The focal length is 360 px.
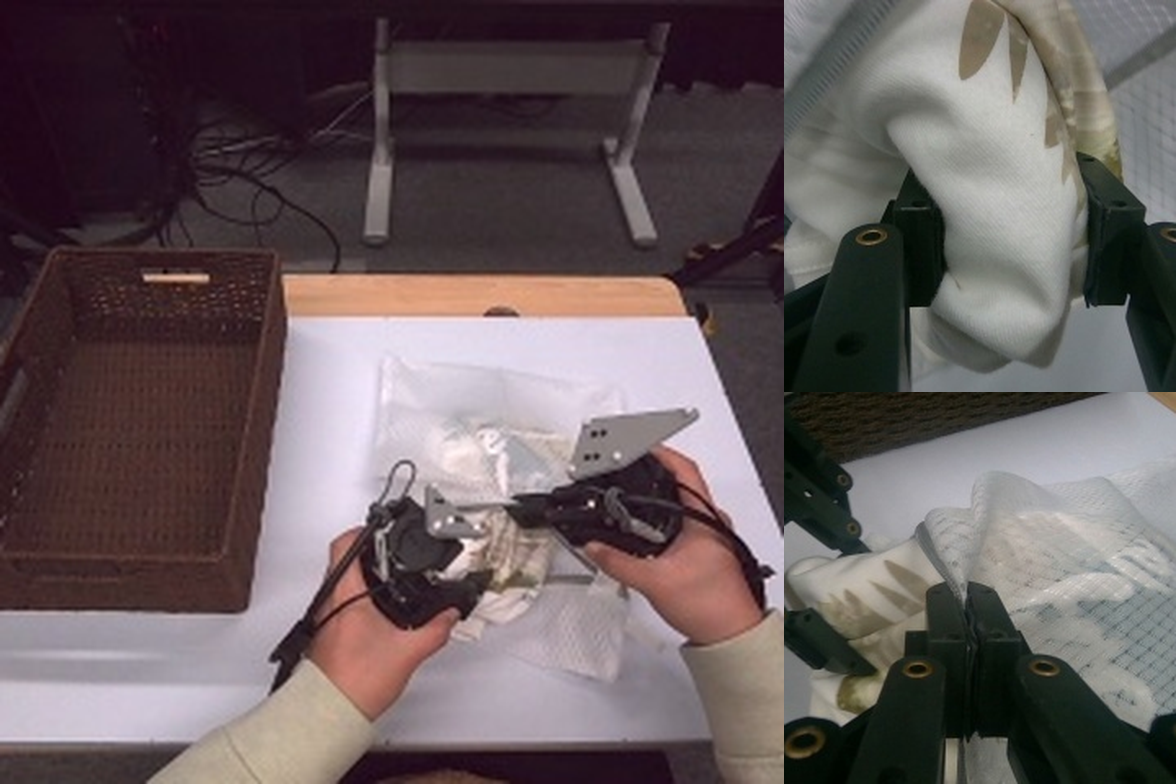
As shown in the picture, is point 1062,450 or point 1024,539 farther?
point 1062,450

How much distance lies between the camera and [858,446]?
298 millimetres

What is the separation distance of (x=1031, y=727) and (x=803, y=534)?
0.832 feet

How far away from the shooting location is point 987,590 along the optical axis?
11.0cm

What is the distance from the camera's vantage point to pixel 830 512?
0.504ft

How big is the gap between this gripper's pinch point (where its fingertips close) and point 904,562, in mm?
31

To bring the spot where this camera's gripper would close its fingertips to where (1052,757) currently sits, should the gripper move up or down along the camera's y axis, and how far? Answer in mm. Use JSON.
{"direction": "down", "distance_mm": 20}

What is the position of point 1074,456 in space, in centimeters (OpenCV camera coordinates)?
(8.6, -12.3, 34.7)

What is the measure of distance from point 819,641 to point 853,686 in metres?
0.03

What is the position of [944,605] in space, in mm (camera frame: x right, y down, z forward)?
(-10, 5, 95)

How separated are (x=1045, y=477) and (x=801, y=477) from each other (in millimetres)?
235

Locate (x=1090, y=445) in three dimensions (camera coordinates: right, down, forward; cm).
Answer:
(10.3, -13.7, 35.8)

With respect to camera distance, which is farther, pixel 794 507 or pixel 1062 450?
pixel 1062 450

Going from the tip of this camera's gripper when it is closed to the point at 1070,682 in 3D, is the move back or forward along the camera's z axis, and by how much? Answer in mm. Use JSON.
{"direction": "back", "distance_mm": 43}

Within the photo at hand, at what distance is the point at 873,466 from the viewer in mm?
308

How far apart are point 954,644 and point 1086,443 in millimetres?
335

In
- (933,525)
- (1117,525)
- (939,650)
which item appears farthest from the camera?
(1117,525)

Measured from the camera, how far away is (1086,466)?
34.1 centimetres

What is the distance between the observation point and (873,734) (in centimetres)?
5.3

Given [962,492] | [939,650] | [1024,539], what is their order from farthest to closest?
[962,492] > [1024,539] > [939,650]

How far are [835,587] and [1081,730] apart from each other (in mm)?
106

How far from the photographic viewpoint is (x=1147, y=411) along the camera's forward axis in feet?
1.30

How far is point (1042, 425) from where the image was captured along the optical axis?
366 millimetres

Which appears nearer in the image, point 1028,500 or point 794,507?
point 794,507

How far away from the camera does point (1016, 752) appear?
0.07 m

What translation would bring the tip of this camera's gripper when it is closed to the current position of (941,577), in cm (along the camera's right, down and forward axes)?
(-0.6, -1.0, 1.5)

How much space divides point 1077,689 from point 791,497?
13.2cm
